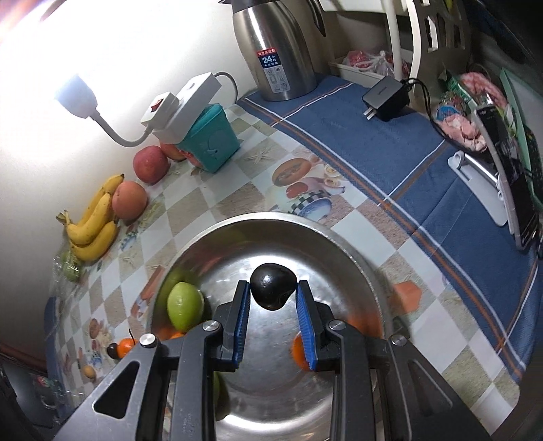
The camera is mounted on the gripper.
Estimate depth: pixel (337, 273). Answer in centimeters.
About 17 centimeters.
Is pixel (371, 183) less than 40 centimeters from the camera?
Yes.
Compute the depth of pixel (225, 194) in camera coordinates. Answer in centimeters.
About 28 centimeters.
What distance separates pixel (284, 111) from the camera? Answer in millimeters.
About 332 millimeters.
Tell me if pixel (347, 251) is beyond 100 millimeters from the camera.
Yes.
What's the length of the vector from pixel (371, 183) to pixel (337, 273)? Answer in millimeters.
About 114 millimeters.
